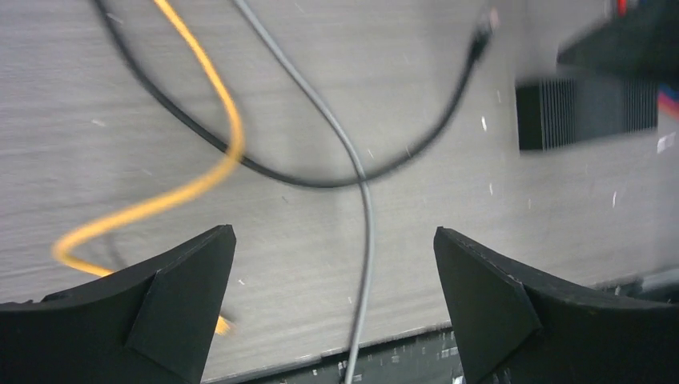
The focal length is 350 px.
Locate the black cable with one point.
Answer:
(319, 180)

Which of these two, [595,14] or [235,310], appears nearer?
[235,310]

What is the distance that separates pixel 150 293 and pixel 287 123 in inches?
8.22

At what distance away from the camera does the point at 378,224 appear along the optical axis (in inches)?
12.13

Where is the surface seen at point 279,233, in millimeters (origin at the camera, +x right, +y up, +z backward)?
(-50, -34, -287)

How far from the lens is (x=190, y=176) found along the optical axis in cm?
26.4

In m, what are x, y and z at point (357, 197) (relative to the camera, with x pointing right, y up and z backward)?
(0.016, -0.004, -0.300)

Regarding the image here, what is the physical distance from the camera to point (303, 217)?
0.291m

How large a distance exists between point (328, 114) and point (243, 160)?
78 mm

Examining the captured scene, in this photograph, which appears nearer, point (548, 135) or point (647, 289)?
point (548, 135)

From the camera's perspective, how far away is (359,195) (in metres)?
0.301

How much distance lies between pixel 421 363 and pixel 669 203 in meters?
0.345

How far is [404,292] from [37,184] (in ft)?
0.990

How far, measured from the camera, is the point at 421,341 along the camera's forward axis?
1.088 feet

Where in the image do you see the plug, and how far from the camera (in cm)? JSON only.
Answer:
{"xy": [480, 36], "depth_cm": 31.1}

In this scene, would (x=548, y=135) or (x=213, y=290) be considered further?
(x=548, y=135)

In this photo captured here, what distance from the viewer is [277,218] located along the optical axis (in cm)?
28.5

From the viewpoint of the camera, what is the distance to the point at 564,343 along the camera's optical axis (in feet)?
0.209

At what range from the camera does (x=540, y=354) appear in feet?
0.236
